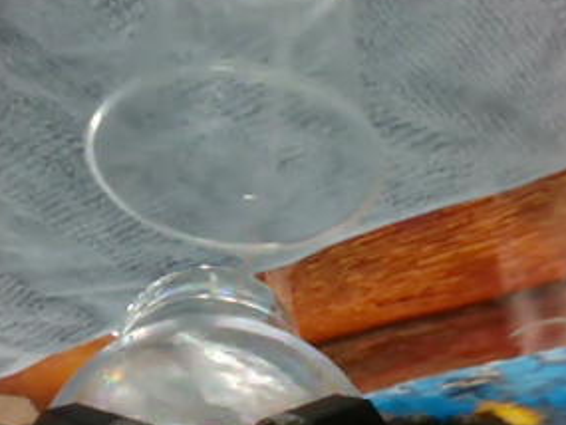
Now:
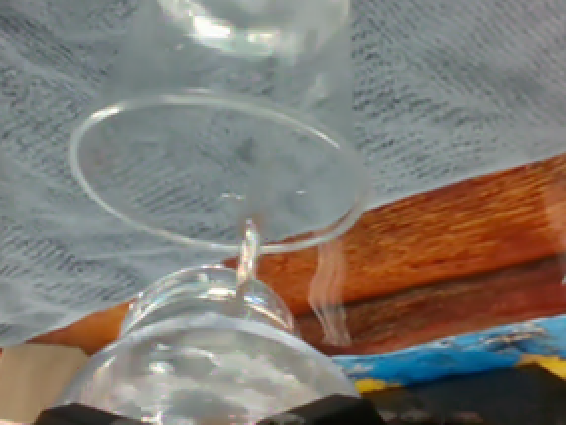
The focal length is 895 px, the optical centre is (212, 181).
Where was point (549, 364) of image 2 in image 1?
[504, 411]
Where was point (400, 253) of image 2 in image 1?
[366, 290]
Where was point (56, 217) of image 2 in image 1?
[22, 248]
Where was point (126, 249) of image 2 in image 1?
[90, 284]
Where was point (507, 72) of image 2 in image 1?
[486, 95]
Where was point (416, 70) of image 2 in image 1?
[399, 92]
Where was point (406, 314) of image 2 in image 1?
[367, 357]
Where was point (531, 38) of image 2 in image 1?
[510, 61]
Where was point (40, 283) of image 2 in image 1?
out of view
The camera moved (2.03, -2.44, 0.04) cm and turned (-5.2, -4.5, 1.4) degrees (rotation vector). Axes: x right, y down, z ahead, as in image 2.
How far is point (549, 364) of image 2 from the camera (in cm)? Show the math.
Match in image 1: (504, 411)
Lens distortion: small
Corrected for the turn = (504, 411) rotated by (5.2, 4.5, -1.4) degrees = (582, 323)
Disparity in y = 323 - 364 = -41 px
Pixels from centre = 323 - 181 = 142 px
Depth = (focal length * move down - pixels from centre * move ahead) / disparity = (895 * (-2.44) - 142 * 0.04) / (-41) = (-2183.8 - 5.68) / (-41) = -2189.48 / (-41) = 53.4 cm
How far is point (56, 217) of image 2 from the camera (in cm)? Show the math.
Match in image 1: (22, 248)
Lens distortion: small
Corrected for the turn = (22, 248) rotated by (5.2, 4.5, -1.4) degrees = (96, 170)
Disparity in y = 170 - 217 = -47 px
Pixels from centre = 170 - 181 = -11 px
Depth = (focal length * move down - pixels from centre * move ahead) / disparity = (895 * (-2.44) - (-11) * 0.04) / (-47) = (-2183.8 - (-0.44)) / (-47) = -2183.36 / (-47) = 46.5 cm
